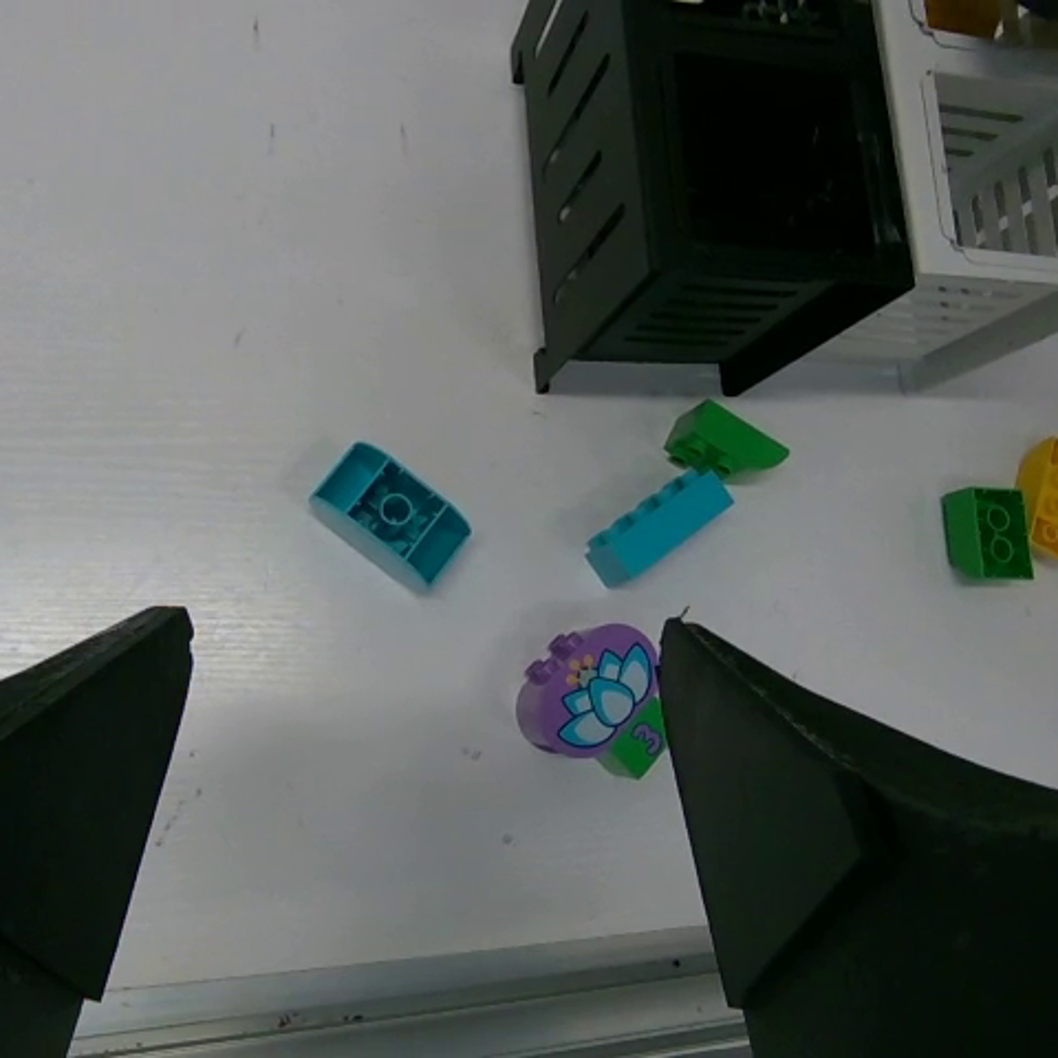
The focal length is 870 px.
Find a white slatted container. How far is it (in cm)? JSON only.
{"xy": [1019, 210], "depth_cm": 37.8}
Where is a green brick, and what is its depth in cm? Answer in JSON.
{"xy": [986, 519], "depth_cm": 43.5}
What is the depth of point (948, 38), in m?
0.34
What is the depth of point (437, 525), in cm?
35.7
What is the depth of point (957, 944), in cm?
6.1
